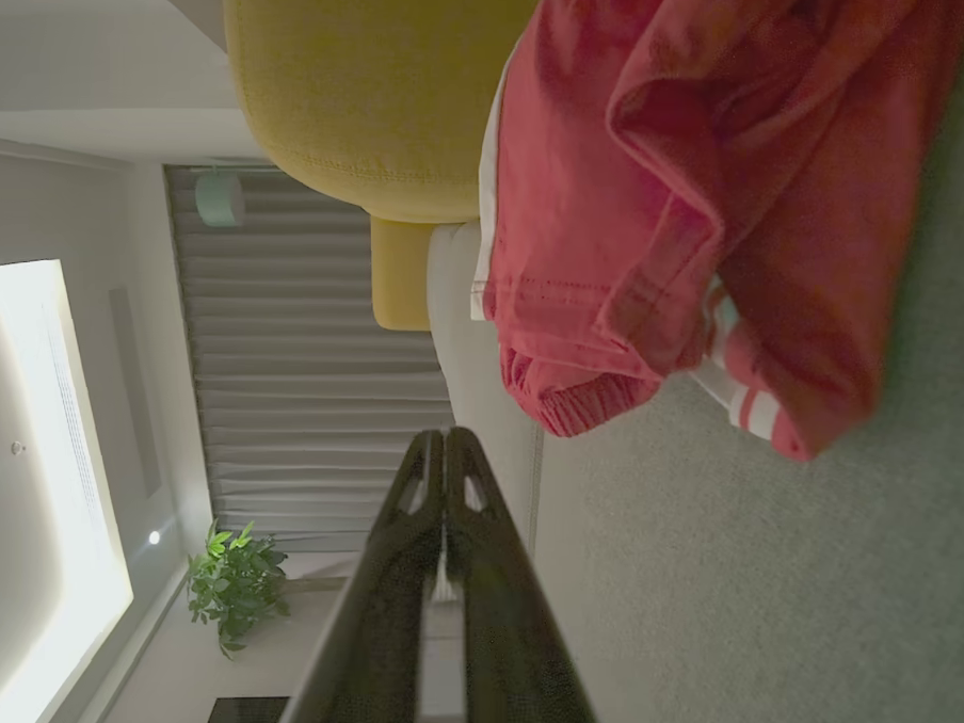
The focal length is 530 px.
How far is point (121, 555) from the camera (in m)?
3.337
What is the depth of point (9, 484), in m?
2.543
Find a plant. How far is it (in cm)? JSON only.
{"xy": [238, 576], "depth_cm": 349.9}
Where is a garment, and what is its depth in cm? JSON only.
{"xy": [721, 101], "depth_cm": 12.7}
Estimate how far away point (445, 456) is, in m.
0.095
